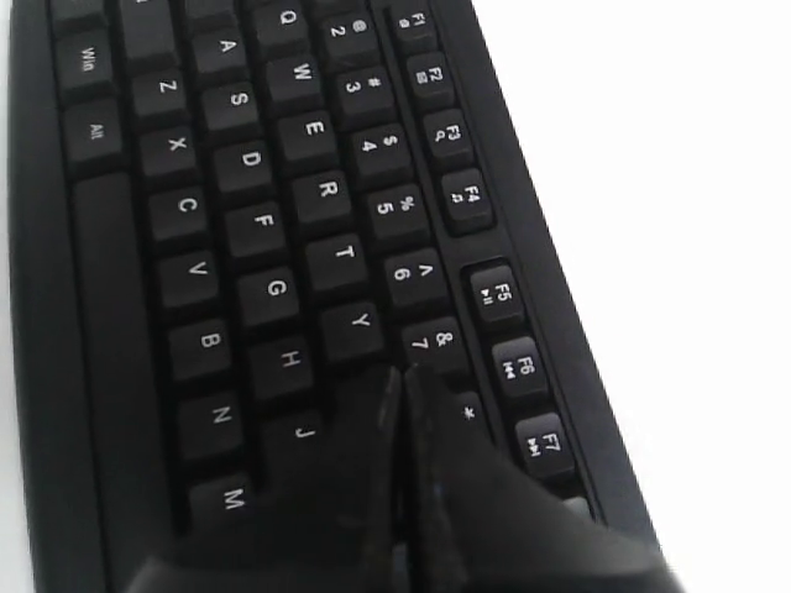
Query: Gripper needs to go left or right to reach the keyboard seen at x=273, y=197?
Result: left
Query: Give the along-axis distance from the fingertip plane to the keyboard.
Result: 5.9 centimetres
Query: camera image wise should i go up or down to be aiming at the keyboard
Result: up
